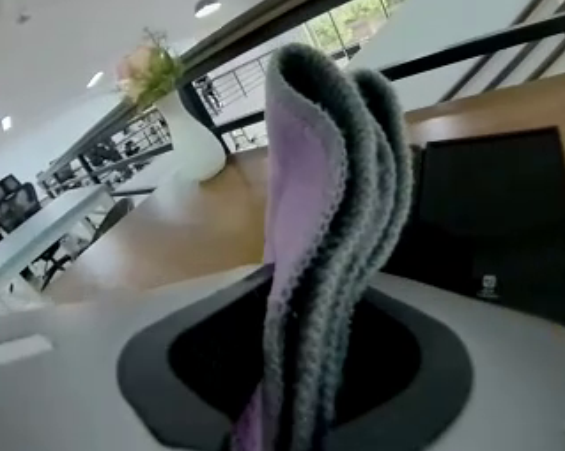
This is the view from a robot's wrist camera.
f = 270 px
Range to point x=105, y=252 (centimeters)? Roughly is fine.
About 55 cm
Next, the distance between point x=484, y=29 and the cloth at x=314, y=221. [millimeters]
About 2025 mm
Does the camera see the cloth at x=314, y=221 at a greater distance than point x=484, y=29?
No
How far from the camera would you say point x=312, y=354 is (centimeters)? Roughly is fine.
About 8 cm
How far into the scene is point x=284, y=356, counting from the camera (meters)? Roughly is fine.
About 0.09 m
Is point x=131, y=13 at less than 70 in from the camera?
No
